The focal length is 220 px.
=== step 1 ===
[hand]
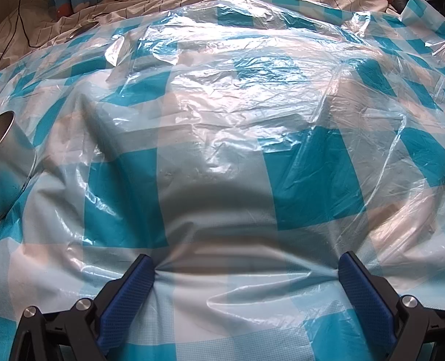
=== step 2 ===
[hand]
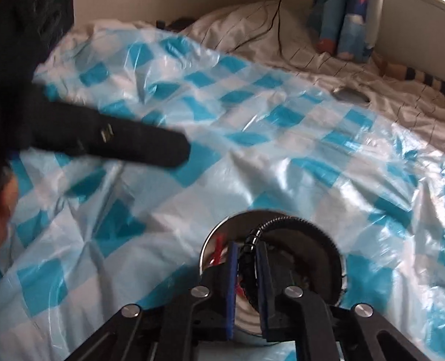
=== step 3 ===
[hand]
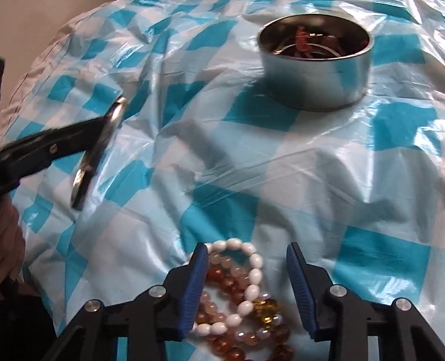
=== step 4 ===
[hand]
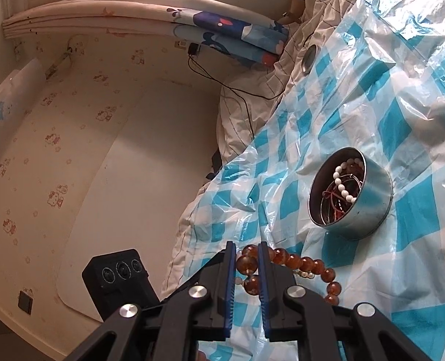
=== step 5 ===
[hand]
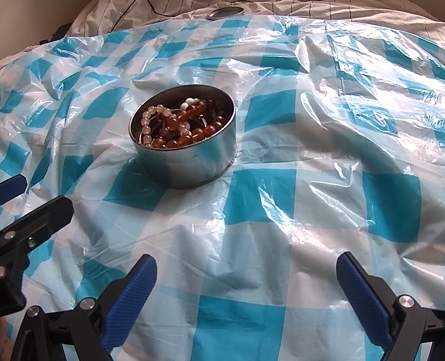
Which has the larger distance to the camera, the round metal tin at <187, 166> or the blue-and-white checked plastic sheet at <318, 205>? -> the round metal tin
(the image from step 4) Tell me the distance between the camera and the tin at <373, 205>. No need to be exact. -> 7 inches
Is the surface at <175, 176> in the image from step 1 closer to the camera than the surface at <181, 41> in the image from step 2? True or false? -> true
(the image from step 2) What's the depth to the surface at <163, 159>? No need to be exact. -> 4 inches
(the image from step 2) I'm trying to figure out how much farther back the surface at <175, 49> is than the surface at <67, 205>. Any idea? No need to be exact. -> 9 inches
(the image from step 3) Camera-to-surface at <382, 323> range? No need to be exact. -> 2 inches
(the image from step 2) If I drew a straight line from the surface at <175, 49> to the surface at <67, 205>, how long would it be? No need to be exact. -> 16 inches
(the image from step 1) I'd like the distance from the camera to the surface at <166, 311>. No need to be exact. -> 3 inches
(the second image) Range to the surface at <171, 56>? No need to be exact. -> 18 inches
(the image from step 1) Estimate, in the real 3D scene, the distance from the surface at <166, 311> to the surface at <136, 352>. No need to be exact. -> 1 inch
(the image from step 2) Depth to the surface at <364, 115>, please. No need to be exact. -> 15 inches
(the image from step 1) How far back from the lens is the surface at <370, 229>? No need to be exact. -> 4 inches
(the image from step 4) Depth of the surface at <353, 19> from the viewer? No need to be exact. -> 13 inches
